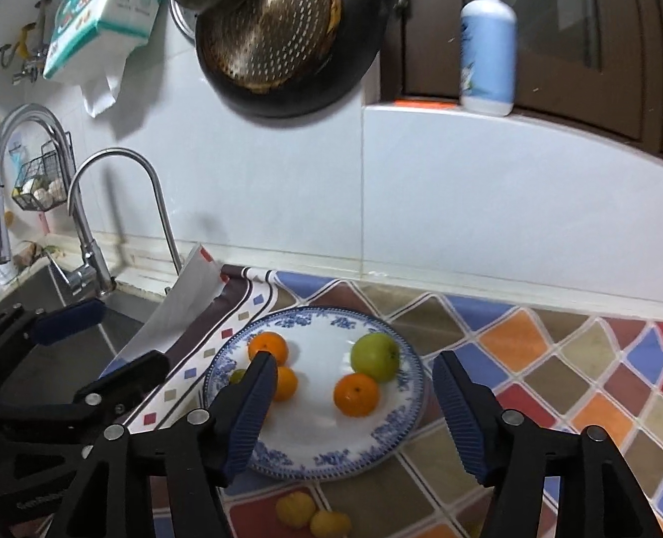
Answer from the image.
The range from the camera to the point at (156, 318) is 0.333m.
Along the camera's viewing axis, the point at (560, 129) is 0.235m out.
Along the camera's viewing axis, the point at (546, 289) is 0.315m out.
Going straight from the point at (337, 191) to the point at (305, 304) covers 0.150m.
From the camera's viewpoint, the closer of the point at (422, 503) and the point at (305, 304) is the point at (422, 503).
